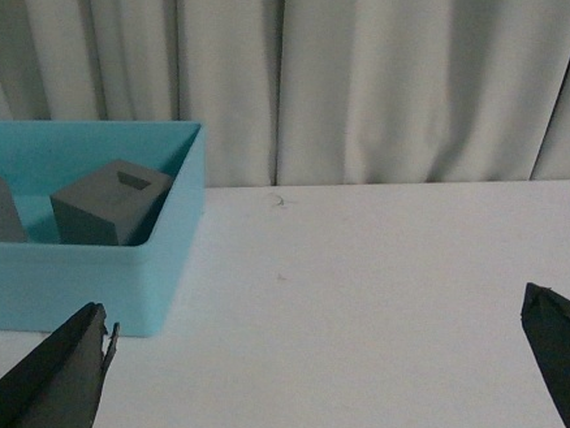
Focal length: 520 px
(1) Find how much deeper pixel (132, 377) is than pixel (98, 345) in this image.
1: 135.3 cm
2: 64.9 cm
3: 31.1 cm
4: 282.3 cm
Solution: 3
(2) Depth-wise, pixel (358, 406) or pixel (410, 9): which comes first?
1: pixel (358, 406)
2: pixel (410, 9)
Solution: 1
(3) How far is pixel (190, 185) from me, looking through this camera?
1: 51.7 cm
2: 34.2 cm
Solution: 1
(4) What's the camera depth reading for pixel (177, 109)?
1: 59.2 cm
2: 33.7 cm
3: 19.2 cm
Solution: 1
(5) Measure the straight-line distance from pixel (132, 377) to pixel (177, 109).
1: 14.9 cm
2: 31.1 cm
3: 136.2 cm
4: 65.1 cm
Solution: 2
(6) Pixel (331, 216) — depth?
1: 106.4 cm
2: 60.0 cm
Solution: 2
